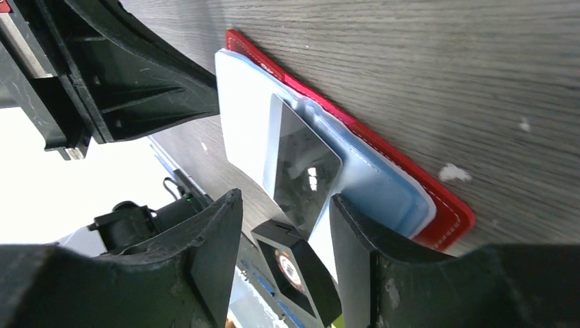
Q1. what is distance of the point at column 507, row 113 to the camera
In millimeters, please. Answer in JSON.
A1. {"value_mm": 80}

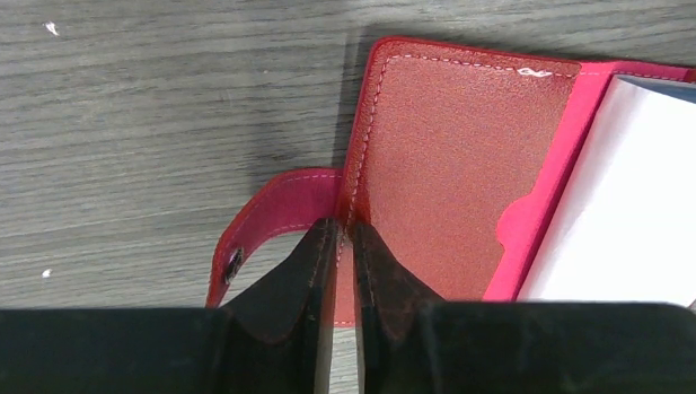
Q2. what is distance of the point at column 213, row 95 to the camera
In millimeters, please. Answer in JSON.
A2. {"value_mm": 125}

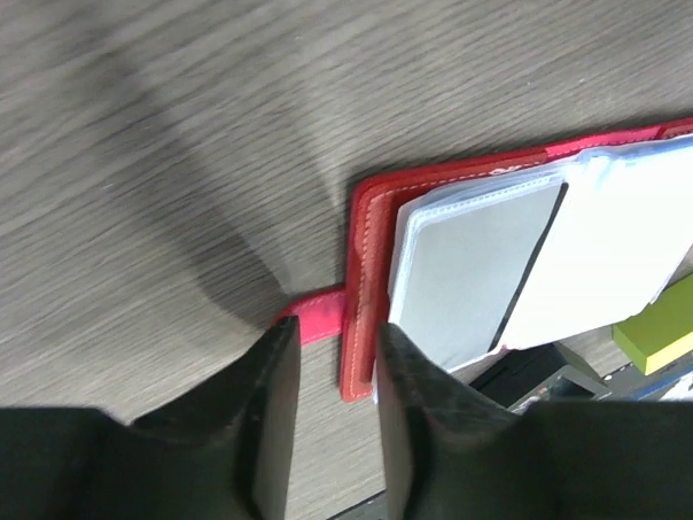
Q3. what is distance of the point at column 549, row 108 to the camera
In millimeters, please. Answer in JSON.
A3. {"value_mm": 137}

